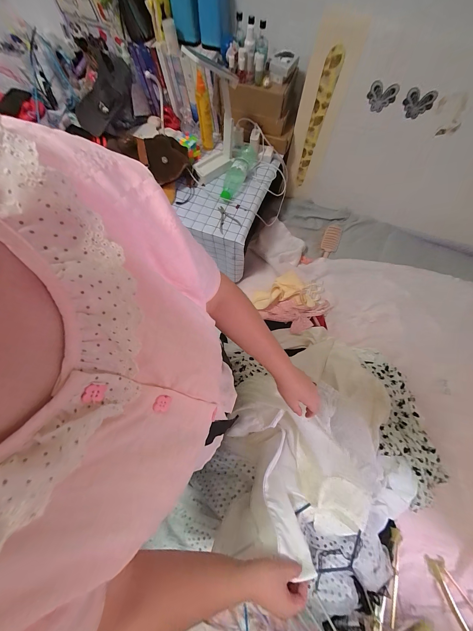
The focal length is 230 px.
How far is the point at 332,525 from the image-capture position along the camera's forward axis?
0.51 m

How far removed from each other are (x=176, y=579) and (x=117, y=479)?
252 millimetres

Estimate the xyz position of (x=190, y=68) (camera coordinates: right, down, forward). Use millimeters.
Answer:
(-143, -766, 727)

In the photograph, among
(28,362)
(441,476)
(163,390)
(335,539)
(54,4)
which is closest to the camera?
(28,362)

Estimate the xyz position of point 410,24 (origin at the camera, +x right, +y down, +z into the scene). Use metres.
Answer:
(0.398, -0.665, 0.535)

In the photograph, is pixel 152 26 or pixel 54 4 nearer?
pixel 152 26

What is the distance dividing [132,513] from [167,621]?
22.2 centimetres

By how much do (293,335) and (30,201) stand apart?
2.689ft

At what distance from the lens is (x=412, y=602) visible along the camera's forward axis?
0.63 metres

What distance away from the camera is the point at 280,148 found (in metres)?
0.85

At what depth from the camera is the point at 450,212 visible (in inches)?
36.41

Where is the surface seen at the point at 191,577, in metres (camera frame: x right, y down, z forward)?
(-0.061, 0.355, 0.317)

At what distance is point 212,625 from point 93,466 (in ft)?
2.68

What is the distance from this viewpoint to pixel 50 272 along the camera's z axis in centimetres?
15.4

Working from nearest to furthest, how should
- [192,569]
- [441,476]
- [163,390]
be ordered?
[163,390] < [192,569] < [441,476]

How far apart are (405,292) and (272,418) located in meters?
0.77

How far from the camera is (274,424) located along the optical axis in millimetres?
553

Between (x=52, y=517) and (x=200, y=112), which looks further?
(x=200, y=112)

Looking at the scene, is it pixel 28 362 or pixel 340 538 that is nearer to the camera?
pixel 28 362

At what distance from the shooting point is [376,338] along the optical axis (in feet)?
2.94

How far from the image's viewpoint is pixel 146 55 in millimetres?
746

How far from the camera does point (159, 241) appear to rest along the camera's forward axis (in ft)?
0.73

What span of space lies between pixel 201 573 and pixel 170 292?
392 millimetres
